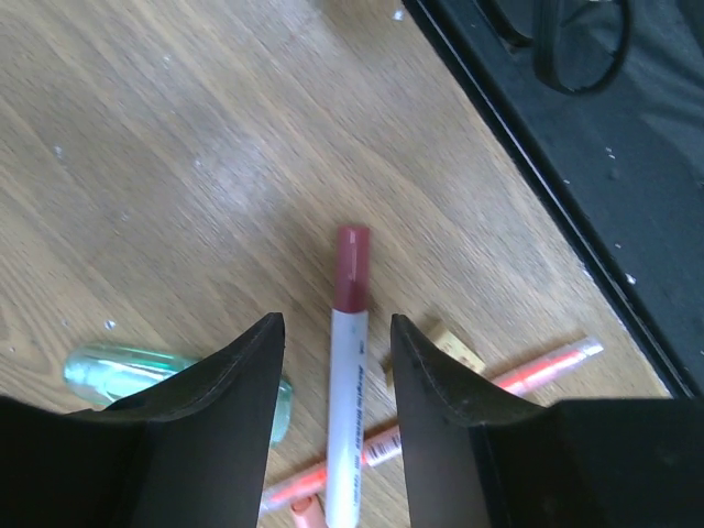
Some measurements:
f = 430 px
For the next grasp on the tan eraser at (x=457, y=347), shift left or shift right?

right

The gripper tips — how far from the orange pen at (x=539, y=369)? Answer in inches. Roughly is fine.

3

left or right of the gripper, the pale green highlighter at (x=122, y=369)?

left

